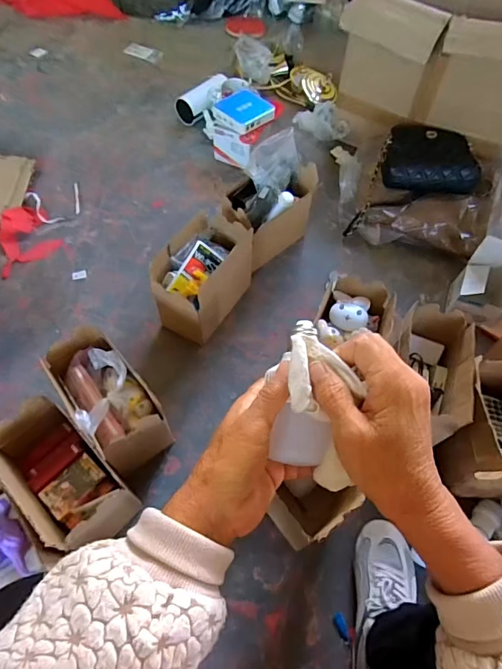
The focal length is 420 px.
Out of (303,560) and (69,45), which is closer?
(303,560)

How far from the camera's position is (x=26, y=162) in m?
1.170

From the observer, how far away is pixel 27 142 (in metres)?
1.247

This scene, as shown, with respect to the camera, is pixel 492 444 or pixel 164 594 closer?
pixel 164 594

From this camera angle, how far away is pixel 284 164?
0.929 metres

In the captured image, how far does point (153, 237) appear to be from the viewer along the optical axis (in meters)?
1.058

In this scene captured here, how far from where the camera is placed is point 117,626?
21.6cm

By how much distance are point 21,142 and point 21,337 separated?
70.1 cm

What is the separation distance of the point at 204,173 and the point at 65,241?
42.0cm

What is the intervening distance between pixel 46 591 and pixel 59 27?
197.5cm

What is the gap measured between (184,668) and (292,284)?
844mm

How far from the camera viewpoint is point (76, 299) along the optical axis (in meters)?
0.949

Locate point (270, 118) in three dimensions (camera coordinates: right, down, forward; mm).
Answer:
(52, -568, 1119)

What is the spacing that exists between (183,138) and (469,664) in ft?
4.310

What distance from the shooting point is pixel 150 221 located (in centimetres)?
109.2

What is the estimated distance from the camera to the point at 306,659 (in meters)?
0.633

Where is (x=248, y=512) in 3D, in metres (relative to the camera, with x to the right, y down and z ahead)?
(-0.002, 0.119, 0.284)

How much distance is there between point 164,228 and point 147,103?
0.552m

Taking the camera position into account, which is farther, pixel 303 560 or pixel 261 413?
pixel 303 560

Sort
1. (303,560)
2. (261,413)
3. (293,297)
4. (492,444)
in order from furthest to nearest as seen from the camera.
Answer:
(293,297) > (303,560) > (492,444) > (261,413)

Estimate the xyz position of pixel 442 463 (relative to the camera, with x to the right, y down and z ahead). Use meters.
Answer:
(0.331, 0.224, 0.736)

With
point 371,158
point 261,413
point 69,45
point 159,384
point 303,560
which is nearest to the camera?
point 261,413

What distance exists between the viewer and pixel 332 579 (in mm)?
691
